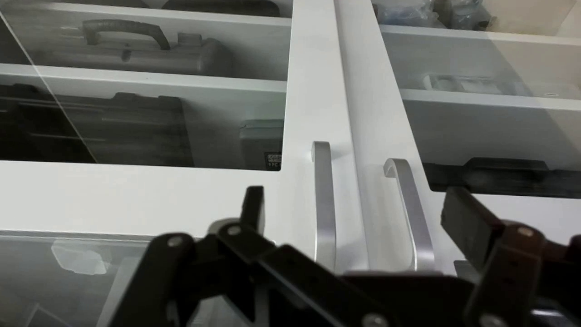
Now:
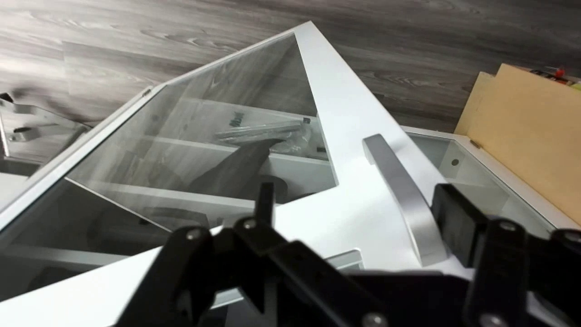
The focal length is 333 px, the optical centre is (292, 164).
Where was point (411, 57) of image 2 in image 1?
out of view
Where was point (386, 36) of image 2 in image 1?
out of view
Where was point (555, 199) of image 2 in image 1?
out of view
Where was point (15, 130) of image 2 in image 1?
out of view
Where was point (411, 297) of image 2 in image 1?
on the gripper
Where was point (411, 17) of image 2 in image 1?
out of view
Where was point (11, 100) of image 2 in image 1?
out of view
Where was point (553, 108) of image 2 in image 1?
out of view
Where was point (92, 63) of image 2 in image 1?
out of view
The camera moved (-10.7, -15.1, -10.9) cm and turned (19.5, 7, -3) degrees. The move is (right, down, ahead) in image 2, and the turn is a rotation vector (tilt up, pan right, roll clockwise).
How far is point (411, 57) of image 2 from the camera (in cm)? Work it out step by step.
Match in image 1: out of view, so can't triangulate
Estimated depth ≈ 128.0 cm
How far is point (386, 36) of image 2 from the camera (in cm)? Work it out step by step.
Match in image 1: out of view, so can't triangulate
Estimated depth ≈ 124.1 cm
